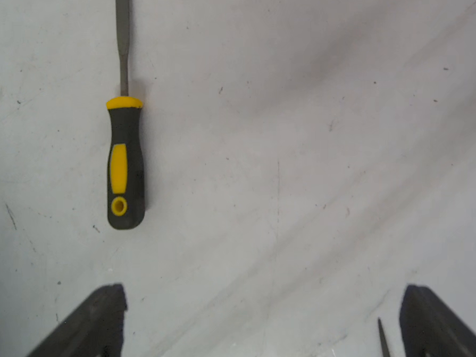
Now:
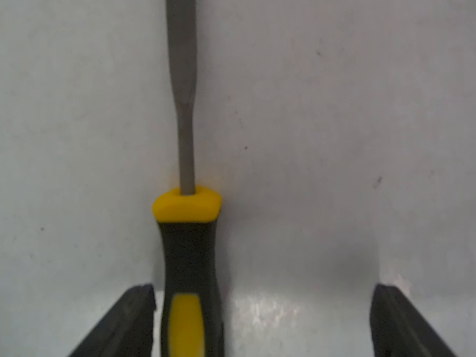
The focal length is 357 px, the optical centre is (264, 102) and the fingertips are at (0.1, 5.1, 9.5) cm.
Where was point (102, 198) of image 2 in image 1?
[87, 110]
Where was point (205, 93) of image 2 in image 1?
[135, 51]
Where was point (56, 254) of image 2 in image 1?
[64, 144]
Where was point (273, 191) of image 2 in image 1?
[170, 98]
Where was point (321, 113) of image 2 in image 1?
[190, 57]
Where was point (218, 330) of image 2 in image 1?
[139, 170]
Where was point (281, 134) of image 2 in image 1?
[171, 68]
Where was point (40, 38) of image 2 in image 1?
[63, 34]
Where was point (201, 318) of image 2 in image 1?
[126, 156]
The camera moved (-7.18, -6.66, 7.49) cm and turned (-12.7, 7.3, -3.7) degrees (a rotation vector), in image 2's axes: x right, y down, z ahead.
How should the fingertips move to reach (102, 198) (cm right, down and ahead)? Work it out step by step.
In image 1: (87, 110)
Lens distortion: small
With the camera's turn undone = (87, 110) rotated by (12.7, -7.3, 3.7) degrees = (23, 13)
Disparity in y = 13 - 198 = -185 px
Pixels from centre = 13 - 102 = -89 px
Depth = (focal length × move down - pixels from centre × move ahead) / disparity = (357 × (-6.66) - (-89) × 7.49) / (-185) = (-2377.62 - (-666.61)) / (-185) = -1711.01 / (-185) = 9.2 cm
Right of the camera ≈ -4.2 cm
Down from the camera ≈ 2.3 cm
Offset = (right, down, depth) - fingertips = (-4.2, 2.3, 9.2) - (0.1, 5.1, 9.5) = (-4.3, -2.8, -0.3) cm
Is that point where the fingertips would close? no
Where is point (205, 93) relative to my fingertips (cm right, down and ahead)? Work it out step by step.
In image 1: (135, 51)
Lens distortion: small
With the camera's turn undone = (135, 51) rotated by (12.7, -7.3, 3.7) degrees = (77, -51)
Disparity in y = -51 - 93 = -144 px
Pixels from centre = -51 - 102 = -153 px
Depth = (focal length × move down - pixels from centre × move ahead) / disparity = (357 × (-6.66) - (-153) × 7.49) / (-144) = (-2377.62 - (-1145.97)) / (-144) = -1231.65 / (-144) = 8.6 cm
Right of the camera = (x - centre x) × depth / focal length = (205 - 264) × 8.6 / 357 = -1.4 cm
Down from the camera = (y - centre y) × depth / focal length = (93 - 102) × 8.6 / 357 = -0.2 cm
Offset = (right, down, depth) - fingertips = (-1.4, -0.2, 8.6) - (0.1, 5.1, 9.5) = (-1.5, -5.3, -0.9) cm
Is that point where the fingertips would close? no
